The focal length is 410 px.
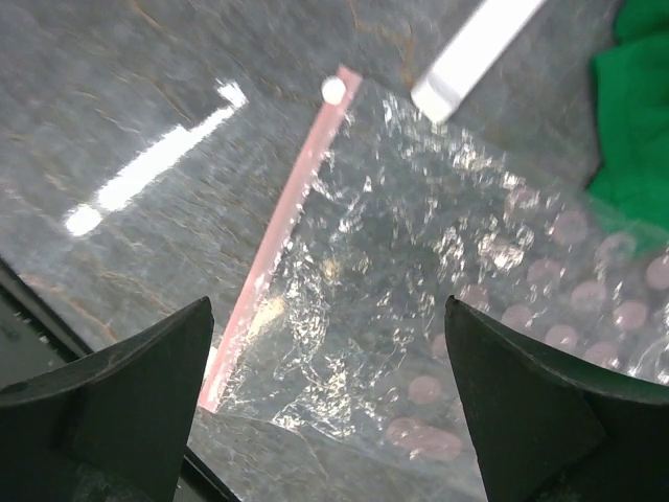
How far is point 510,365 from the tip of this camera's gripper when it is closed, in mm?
70

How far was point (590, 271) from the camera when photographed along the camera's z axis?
314mm

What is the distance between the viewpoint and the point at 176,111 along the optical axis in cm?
27.1

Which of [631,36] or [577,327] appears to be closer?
[631,36]

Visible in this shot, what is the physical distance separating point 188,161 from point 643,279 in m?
0.354

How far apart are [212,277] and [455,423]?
223mm

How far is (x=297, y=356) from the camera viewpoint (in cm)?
30.8

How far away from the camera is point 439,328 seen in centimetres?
31.3

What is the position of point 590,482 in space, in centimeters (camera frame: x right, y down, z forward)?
(4.3, 3.8, 6.7)

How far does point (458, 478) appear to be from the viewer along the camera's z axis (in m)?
0.339

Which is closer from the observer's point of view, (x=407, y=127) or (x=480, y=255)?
(x=407, y=127)

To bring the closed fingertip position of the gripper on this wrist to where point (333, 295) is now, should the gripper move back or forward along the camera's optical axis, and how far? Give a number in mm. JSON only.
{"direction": "forward", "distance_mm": 153}

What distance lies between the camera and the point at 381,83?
0.909 ft

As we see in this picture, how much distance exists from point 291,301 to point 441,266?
114 mm

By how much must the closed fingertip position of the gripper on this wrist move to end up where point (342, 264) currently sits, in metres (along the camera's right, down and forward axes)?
(0.009, -0.012, 0.149)

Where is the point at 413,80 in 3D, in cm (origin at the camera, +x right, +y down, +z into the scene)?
(5.5, -11.8, 27.8)

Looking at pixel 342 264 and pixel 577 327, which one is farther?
pixel 577 327

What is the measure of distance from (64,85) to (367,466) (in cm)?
35.5

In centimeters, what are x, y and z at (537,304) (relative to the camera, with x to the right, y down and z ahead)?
(15.9, 4.1, 31.6)

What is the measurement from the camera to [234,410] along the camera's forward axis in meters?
0.313

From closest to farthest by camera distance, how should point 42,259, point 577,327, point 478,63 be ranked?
point 478,63, point 42,259, point 577,327

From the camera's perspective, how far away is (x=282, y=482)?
328 mm

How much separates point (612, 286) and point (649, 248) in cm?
3.8

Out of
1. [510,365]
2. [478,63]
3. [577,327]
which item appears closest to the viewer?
[510,365]

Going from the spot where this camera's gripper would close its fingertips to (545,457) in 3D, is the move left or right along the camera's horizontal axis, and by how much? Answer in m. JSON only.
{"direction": "right", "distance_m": 0.044}

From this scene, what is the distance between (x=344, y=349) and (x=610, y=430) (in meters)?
0.256

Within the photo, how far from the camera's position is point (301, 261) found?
11.63 inches
